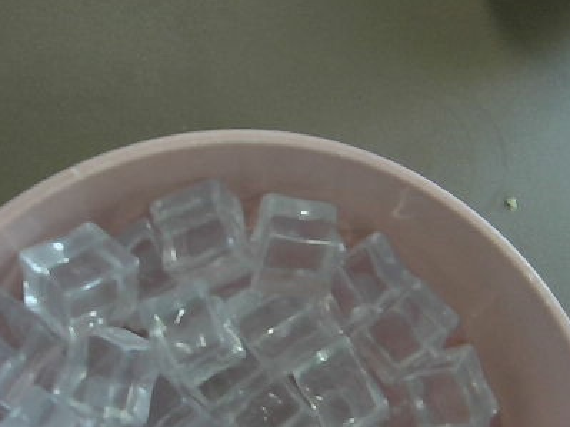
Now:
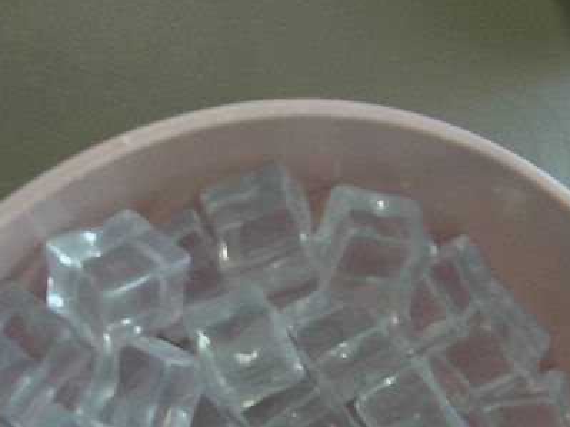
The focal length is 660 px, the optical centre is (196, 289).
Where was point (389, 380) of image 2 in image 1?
[322, 357]
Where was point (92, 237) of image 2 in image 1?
[60, 247]
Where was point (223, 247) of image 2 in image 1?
[171, 250]
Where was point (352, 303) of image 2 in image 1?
[285, 293]
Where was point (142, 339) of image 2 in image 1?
[106, 329]
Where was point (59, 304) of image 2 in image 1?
[34, 303]
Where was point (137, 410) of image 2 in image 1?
[103, 389]
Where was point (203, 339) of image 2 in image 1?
[161, 326]
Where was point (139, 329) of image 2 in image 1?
[101, 320]
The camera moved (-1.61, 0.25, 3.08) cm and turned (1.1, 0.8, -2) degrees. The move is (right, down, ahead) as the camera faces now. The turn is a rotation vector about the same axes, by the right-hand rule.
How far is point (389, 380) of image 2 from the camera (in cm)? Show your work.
Same point in image 1: (322, 357)
Lens distortion: small
Corrected for the turn = (322, 357) rotated by (-1.1, -0.8, 2) degrees = (310, 374)
Shift in x = 310 − 389 = -79 px
Pixels from centre = 310 − 196 = 114 px
Depth = (focal length × move right − pixels from centre × move ahead) ÷ shift = (660 × (-1.61) − 114 × 3.08) ÷ (-79) = (-1062.6 − 351.12) ÷ (-79) = -1413.72 ÷ (-79) = 17.9 cm
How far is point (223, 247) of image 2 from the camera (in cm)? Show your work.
Same point in image 1: (171, 250)
Lens distortion: small
Corrected for the turn = (171, 250) rotated by (-1.1, -0.8, 2) degrees = (163, 262)
Shift in x = 163 − 223 = -60 px
Pixels from centre = 163 − 196 = -33 px
Depth = (focal length × move right − pixels from centre × move ahead) ÷ shift = (660 × (-1.61) − (-33) × 3.08) ÷ (-60) = (-1062.6 − (-101.64)) ÷ (-60) = -960.96 ÷ (-60) = 16.0 cm
